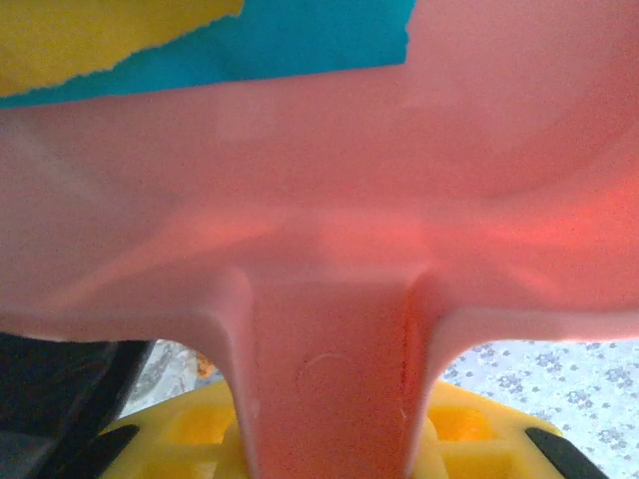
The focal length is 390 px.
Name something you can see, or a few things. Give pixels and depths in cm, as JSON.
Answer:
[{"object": "pink dustpan", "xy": [329, 329], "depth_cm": 5.6}]

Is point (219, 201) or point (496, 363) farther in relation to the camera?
point (496, 363)

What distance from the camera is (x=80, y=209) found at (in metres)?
0.069

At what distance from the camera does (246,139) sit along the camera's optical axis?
0.243 ft

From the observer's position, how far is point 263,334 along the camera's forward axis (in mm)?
56

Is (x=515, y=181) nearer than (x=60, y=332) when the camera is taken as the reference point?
No

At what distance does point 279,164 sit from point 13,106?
49mm

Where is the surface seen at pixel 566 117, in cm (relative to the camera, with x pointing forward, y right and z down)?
(7.2, 4.5, -2.3)

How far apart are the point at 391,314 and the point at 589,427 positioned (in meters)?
0.904

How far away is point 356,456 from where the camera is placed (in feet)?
0.204

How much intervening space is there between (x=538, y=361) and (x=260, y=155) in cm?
85.4

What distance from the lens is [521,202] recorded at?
0.238 feet

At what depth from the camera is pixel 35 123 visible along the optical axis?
72mm

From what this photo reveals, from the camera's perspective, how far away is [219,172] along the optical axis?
7.5 centimetres

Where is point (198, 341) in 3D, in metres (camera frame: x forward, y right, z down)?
(0.050, -0.016, 0.013)

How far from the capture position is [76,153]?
74mm

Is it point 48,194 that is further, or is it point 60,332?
point 48,194
